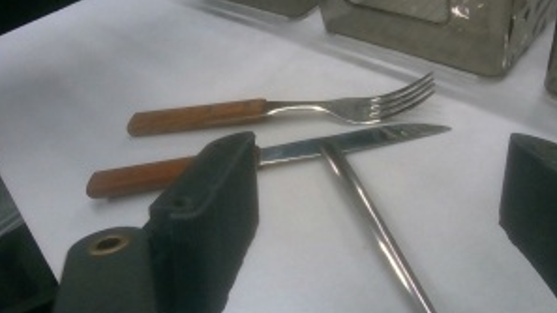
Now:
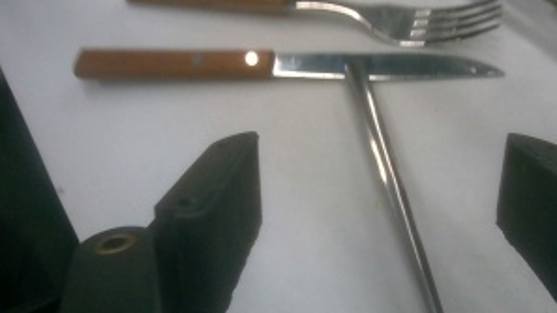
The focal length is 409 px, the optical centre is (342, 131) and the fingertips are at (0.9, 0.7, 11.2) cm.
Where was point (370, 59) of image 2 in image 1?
[340, 137]
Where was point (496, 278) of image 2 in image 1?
[485, 284]
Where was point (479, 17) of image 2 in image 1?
[416, 92]
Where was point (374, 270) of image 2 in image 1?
[372, 302]
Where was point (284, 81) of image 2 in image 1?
[270, 167]
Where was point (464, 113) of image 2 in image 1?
[425, 162]
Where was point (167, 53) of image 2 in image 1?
[169, 162]
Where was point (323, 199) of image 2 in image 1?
[316, 252]
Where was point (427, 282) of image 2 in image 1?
[423, 298]
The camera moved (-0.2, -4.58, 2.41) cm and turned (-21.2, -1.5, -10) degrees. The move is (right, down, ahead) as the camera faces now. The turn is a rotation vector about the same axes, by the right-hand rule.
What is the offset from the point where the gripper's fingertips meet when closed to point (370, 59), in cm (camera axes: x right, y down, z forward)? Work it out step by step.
In image 1: (340, 137)
Lens distortion: small
With the camera's turn undone = (340, 137) rotated by (21.2, 1.5, 10) degrees = (364, -19)
Parallax in y = -19 − 59 = -78 px
Pixels from centre = -19 − 131 = -150 px
Depth = (focal length × move down − pixels from centre × move ahead) ÷ parallax = (409 × (-4.58) − (-150) × 2.41) ÷ (-78) = (-1873.22 − (-361.5)) ÷ (-78) = -1511.72 ÷ (-78) = 19.4 cm
Right of the camera = (x − centre x) × depth ÷ focal length = (370 − 342) × 19.4 ÷ 409 = 1.3 cm
Down from the camera = (y − centre y) × depth ÷ focal length = (59 − 131) × 19.4 ÷ 409 = -3.4 cm
From the fingertips = (right, down, depth) − fingertips = (1.3, -3.4, 19.4) − (0.9, 0.7, 11.2) = (0.4, -4.1, 8.2) cm
Would the fingertips close on that exact spot? no
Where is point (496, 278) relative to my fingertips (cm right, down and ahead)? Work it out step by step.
In image 1: (485, 284)
Lens distortion: small
With the camera's turn undone = (485, 284) rotated by (21.2, 1.5, 10) degrees = (472, 149)
Parallax in y = 149 − 278 = -129 px
Pixels from centre = 149 − 131 = 18 px
Depth = (focal length × move down − pixels from centre × move ahead) ÷ parallax = (409 × (-4.58) − 18 × 2.41) ÷ (-129) = (-1873.22 − 43.38) ÷ (-129) = -1916.6 ÷ (-129) = 14.9 cm
Right of the camera = (x − centre x) × depth ÷ focal length = (496 − 342) × 14.9 ÷ 409 = 5.6 cm
Down from the camera = (y − centre y) × depth ÷ focal length = (278 − 131) × 14.9 ÷ 409 = 5.4 cm
From the fingertips = (right, down, depth) − fingertips = (5.6, 5.4, 14.9) − (0.9, 0.7, 11.2) = (4.7, 4.7, 3.7) cm
Would the fingertips close on that exact spot? no
